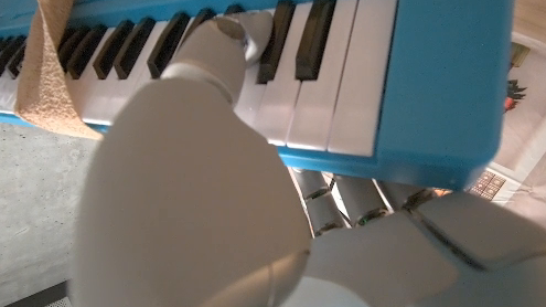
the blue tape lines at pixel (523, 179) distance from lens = Not in the image
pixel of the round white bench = No round white bench in view
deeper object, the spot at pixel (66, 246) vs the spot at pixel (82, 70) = The spot at pixel (66, 246)
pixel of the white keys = (316, 103)
